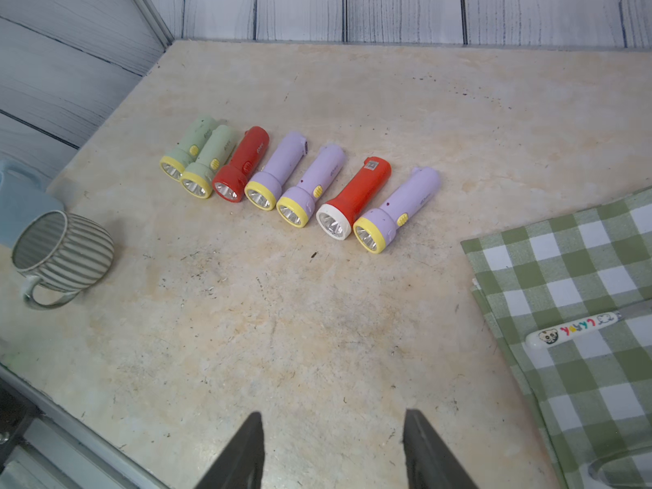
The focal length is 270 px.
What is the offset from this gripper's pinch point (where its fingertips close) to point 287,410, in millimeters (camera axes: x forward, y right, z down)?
(186, -44, 105)

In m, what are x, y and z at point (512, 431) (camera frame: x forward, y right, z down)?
(0.225, 0.165, 0.153)

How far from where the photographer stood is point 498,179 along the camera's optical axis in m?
0.332

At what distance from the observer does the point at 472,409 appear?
0.784ft

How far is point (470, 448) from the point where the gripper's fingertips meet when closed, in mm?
215

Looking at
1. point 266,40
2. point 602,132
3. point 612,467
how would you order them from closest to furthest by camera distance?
point 612,467 < point 602,132 < point 266,40

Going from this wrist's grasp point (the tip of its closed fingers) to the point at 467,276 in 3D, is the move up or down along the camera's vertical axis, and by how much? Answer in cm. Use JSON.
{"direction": "up", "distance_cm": 2.2}

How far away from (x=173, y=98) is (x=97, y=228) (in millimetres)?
308

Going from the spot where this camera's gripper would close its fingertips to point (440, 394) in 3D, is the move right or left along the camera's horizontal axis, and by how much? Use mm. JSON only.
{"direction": "right", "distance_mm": 105}

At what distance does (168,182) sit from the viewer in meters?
0.475

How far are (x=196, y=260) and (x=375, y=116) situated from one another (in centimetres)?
33.3

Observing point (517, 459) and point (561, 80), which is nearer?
point (517, 459)

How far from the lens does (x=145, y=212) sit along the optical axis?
456 mm

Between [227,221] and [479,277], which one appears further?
[227,221]

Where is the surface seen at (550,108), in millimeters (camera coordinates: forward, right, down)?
(359, 298, -167)

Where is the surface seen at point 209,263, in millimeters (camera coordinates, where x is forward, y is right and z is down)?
(383, -159, 25)

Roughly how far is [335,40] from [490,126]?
1.147 feet

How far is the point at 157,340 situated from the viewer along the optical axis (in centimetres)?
34.9

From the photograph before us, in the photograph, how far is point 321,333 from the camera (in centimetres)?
30.4

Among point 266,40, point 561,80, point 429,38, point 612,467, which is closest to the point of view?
point 612,467

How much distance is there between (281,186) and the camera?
0.396 m

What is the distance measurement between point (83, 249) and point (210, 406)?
0.264 meters

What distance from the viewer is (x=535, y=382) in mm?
225

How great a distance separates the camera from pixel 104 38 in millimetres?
641

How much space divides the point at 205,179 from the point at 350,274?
10.13 inches

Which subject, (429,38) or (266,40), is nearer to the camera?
(429,38)

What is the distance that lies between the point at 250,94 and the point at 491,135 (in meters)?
0.417
